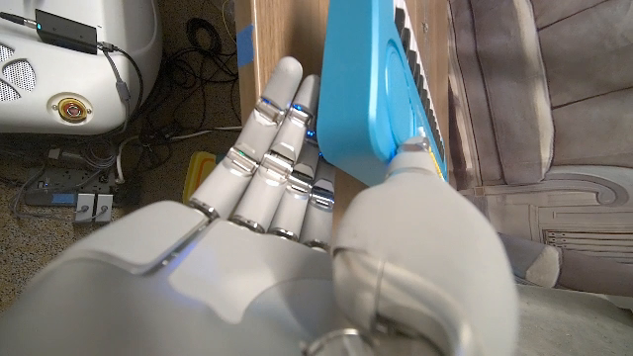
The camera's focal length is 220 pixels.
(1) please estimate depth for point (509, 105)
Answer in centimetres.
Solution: I'd say 63.7 centimetres.
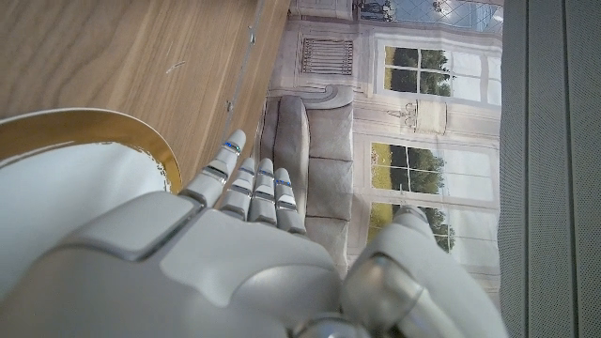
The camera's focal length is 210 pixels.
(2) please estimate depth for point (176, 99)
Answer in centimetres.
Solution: I'd say 27.1 centimetres.
